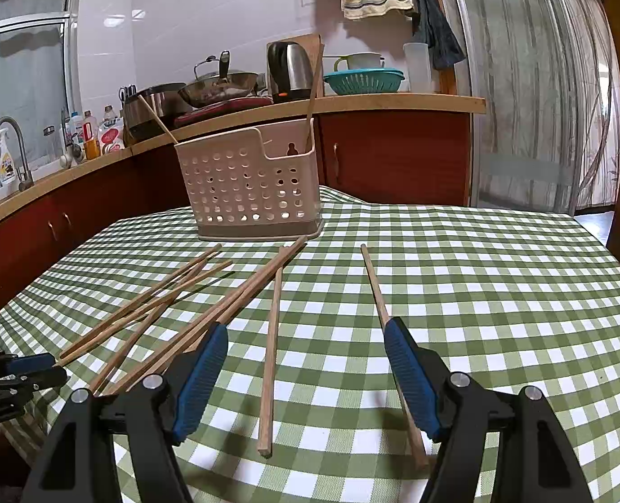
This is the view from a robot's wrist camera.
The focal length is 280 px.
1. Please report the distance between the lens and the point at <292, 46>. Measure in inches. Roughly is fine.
About 27 inches.
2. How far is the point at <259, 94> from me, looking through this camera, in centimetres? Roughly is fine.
Around 115 centimetres.
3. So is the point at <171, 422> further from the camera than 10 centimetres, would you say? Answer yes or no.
no
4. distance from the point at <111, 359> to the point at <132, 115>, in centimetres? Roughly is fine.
110 centimetres or so.
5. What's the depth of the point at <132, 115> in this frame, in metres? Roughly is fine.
Around 0.86 metres.
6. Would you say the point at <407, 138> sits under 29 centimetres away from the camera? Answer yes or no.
no
